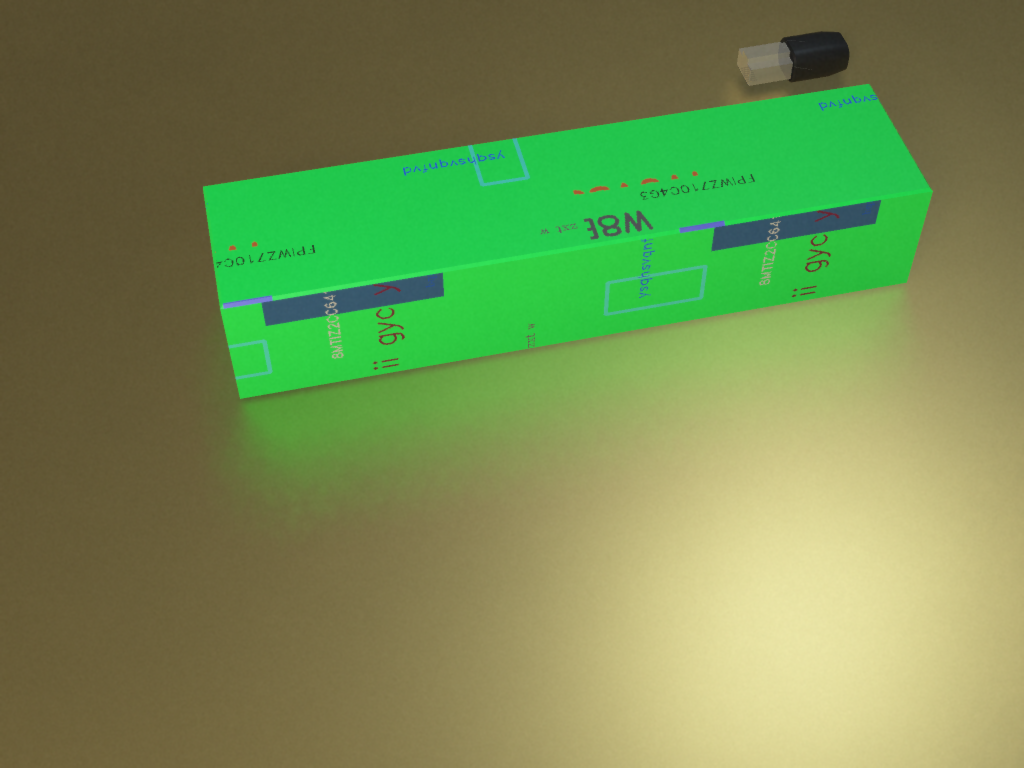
* **the box @ (x=560, y=237)-the plug @ (x=795, y=58) closer to camera:** The box.
* **the box @ (x=560, y=237)–the spot at (x=349, y=141) distance:** 11.2 cm.
* **further back: the spot at (x=711, y=98) or the spot at (x=317, y=379):** The spot at (x=711, y=98).
* **the spot at (x=545, y=192) distance from the plug @ (x=795, y=58):** 12.8 cm.
* **camera distance difference the spot at (x=349, y=141) vs the spot at (x=545, y=192):** 7.1 cm.
* **the spot at (x=273, y=258) camera depth:** 40.7 cm.
* **line length the spot at (x=393, y=172) to the spot at (x=380, y=222):** 2.0 cm.
* **spatial distance the spot at (x=273, y=258) to the spot at (x=317, y=379):** 3.8 cm.
